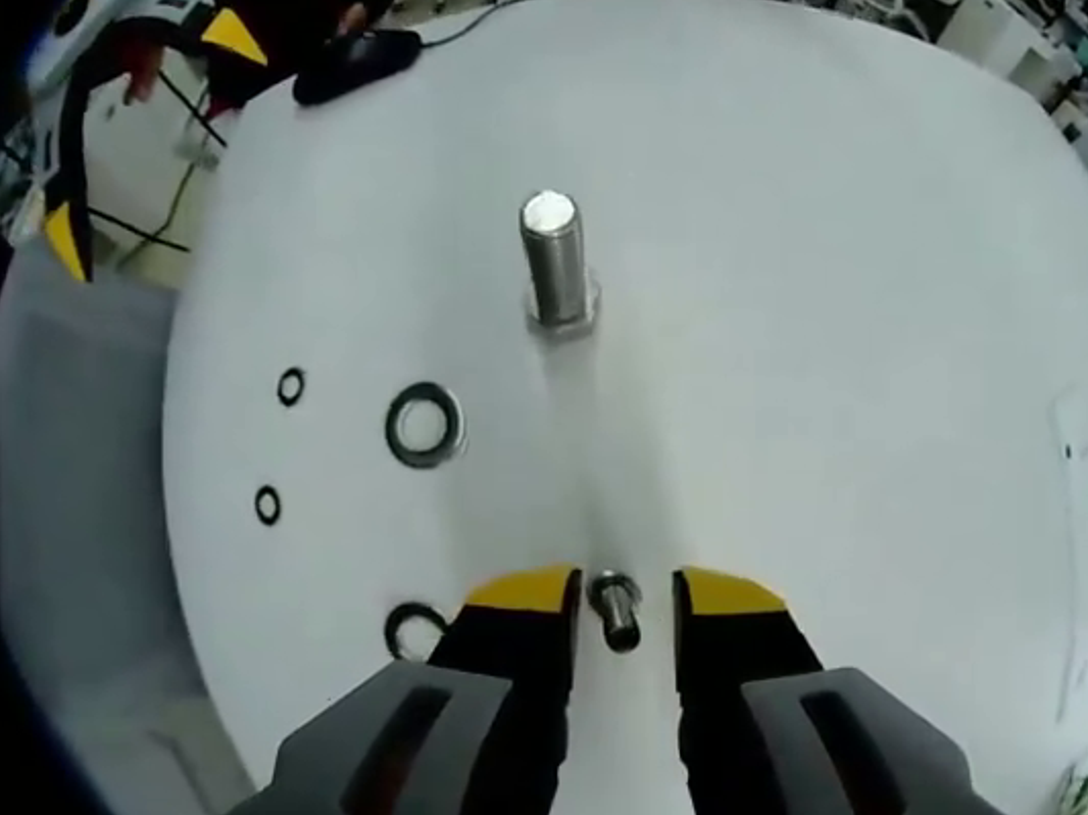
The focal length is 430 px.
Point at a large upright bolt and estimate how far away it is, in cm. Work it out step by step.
Position in the image: (554, 258)
Edge pixels: (526, 262), (585, 253)
Size in pixels = √((585 − 526)² + (262 − 253)²) = 60 px
Physical size ≈ 1.9 cm
Depth = focal length × physical size ÷ size in pixels = 430 × 1.9 ÷ 60 = 13.6 cm
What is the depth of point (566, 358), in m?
0.17
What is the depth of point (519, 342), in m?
0.18
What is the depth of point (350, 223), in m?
0.19
